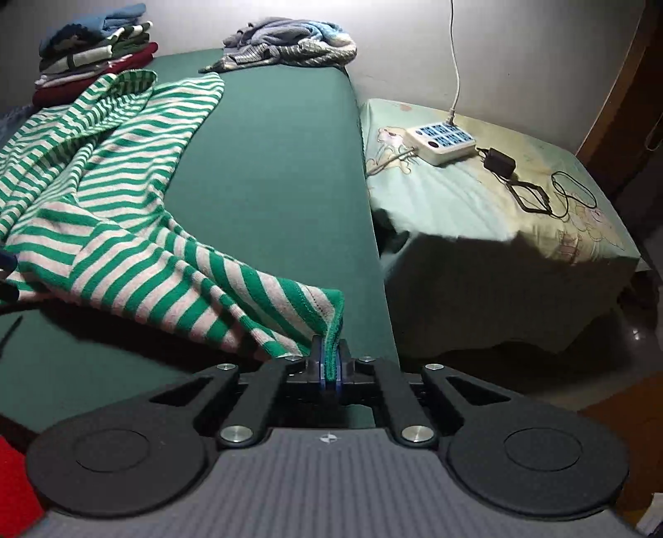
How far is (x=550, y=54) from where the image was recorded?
21.77 inches

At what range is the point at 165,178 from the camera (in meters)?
0.257

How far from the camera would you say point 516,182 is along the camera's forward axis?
0.569m

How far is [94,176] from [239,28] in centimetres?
54.3

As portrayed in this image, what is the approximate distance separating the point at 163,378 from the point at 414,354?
2.437ft

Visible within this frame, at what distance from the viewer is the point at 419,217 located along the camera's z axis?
1.512 ft

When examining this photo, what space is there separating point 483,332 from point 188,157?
2.502ft

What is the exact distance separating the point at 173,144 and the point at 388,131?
1.495 ft

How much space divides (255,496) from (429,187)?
0.536 m

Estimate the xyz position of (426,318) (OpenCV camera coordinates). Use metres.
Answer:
(0.208, 0.107, 0.636)

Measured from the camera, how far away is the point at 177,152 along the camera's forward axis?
28.4cm

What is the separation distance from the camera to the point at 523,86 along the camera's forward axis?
25.88 inches

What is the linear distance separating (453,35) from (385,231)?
0.580 metres

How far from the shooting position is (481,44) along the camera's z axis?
0.575 metres

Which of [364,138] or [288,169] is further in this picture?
[364,138]

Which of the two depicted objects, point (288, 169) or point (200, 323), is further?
point (288, 169)

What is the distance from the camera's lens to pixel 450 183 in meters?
0.525

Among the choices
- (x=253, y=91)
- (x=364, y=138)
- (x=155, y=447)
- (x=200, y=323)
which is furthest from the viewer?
(x=364, y=138)

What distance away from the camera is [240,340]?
0.167 meters

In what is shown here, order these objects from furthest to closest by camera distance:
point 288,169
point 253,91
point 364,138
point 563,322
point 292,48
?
point 563,322 > point 364,138 > point 292,48 > point 253,91 > point 288,169

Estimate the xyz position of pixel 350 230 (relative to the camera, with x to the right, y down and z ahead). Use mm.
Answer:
(18, -31, 252)

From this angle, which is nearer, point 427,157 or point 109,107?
point 109,107

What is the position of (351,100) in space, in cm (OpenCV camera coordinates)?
(3.5, -26.3, 43.4)
